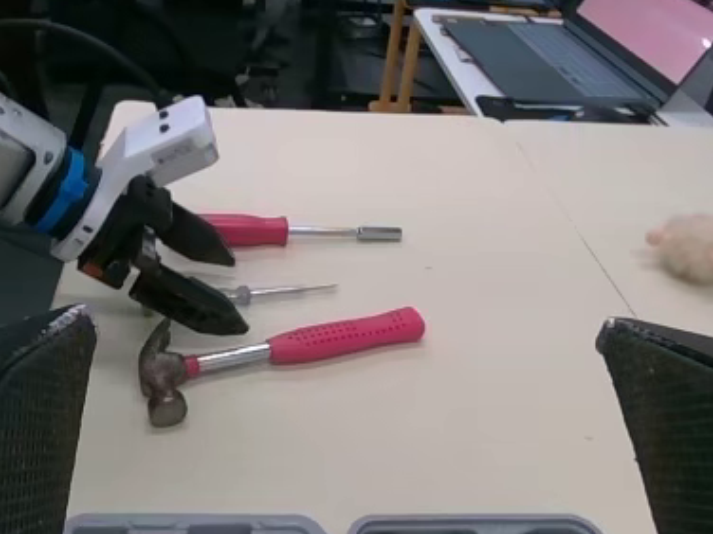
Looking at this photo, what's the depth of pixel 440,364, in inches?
18.2 in

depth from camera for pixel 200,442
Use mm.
390 mm

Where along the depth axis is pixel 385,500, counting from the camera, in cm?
37.2 cm

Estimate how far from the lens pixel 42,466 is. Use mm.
77 mm

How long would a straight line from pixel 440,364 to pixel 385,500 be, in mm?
114 mm

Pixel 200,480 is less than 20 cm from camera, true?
Nope

